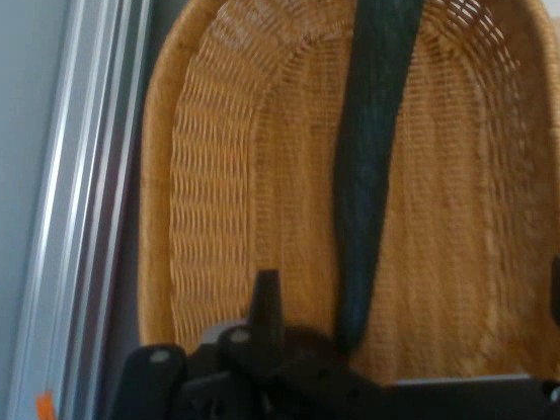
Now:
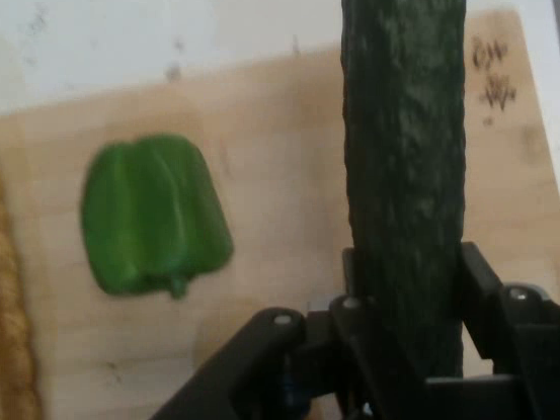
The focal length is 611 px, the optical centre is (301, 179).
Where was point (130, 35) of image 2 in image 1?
out of view
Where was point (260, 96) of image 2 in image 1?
out of view
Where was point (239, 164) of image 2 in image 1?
out of view
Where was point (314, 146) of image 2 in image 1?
out of view
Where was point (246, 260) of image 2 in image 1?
out of view
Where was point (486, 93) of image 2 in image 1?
out of view
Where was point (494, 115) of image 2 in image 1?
out of view
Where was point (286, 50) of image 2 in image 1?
out of view
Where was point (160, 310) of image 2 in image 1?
out of view
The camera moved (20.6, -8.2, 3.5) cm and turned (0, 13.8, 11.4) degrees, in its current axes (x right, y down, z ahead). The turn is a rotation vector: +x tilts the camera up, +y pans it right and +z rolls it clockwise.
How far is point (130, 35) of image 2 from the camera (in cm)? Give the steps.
In image 1: out of view, so can't triangulate
Estimated depth ≈ 38.9 cm
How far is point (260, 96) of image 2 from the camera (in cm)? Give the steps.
In image 1: out of view, so can't triangulate
Estimated depth ≈ 34.8 cm
